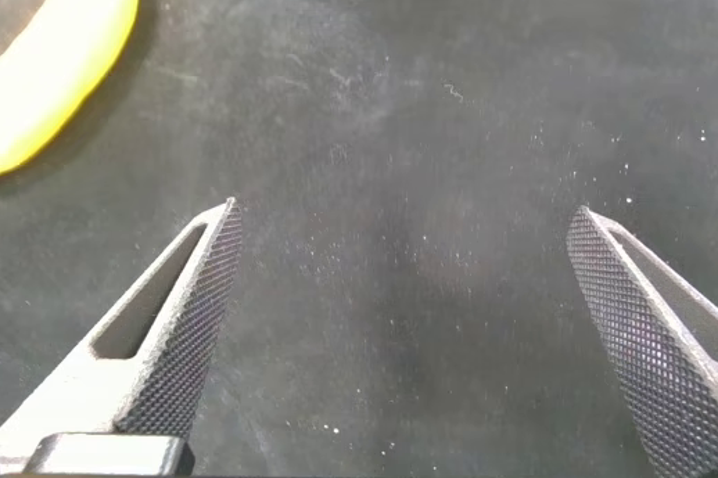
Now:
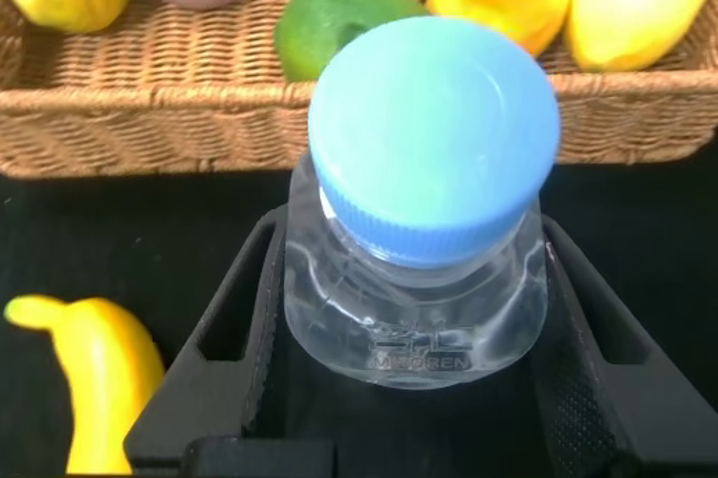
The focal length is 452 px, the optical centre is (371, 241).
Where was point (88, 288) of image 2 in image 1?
out of view
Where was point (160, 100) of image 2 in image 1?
out of view
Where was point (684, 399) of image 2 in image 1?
on the gripper
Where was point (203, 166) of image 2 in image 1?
out of view
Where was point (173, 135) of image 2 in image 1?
out of view
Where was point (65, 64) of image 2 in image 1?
out of view
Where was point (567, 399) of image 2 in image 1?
on the gripper
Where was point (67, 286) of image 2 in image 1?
out of view
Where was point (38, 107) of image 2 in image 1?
out of view
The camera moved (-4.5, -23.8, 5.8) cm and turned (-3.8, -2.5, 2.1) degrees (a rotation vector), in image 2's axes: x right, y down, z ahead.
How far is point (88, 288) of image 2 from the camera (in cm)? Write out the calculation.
In image 1: out of view, so can't triangulate
Depth by eye ~ 22.6 cm
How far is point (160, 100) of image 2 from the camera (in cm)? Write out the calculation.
In image 1: out of view, so can't triangulate
Depth by eye ~ 18.1 cm
